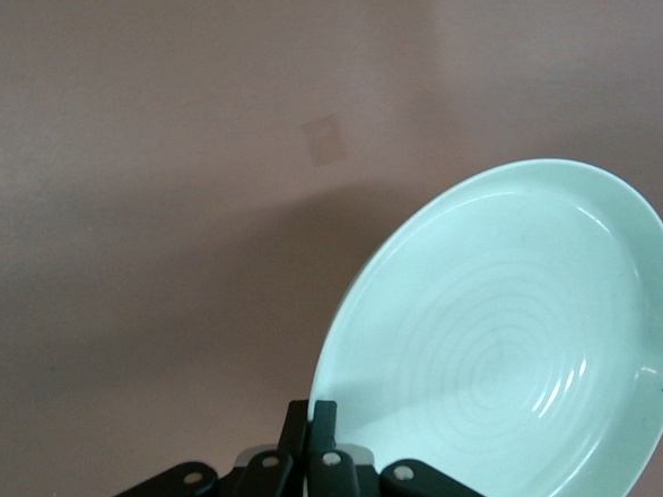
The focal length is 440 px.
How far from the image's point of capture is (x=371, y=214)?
12.27 inches

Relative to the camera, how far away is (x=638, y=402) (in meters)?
0.208

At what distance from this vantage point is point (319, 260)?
12.44 inches

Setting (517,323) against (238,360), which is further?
(238,360)

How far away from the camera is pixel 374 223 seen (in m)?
0.314

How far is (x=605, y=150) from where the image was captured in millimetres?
320

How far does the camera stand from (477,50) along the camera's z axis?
291mm

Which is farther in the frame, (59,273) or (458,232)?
(59,273)

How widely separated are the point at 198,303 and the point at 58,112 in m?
0.149

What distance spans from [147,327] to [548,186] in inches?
10.76

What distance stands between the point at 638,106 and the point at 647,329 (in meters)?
0.193

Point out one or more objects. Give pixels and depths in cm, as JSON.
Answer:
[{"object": "green plate", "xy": [516, 345], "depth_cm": 18.8}]

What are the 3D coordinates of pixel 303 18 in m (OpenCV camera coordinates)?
(-0.018, -0.143, 0.275)

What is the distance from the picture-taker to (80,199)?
28.7cm

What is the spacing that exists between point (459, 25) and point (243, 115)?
0.500 ft

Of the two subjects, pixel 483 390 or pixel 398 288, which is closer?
pixel 398 288

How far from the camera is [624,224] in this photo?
0.183m

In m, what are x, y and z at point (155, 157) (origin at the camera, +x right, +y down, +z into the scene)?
(-0.114, -0.059, 0.286)
